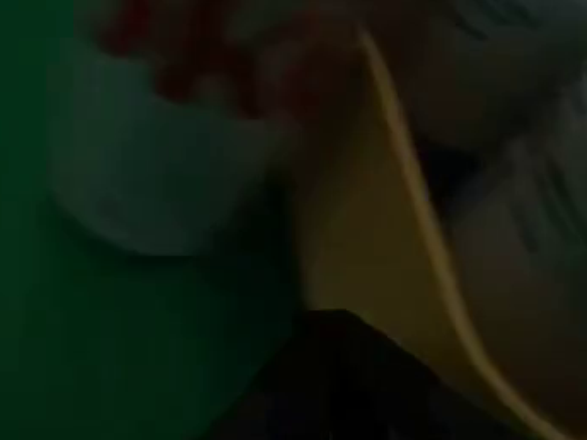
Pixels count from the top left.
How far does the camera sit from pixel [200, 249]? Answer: 18 cm.
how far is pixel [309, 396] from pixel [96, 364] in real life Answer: 10 cm.
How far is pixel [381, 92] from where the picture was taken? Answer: 12 cm.
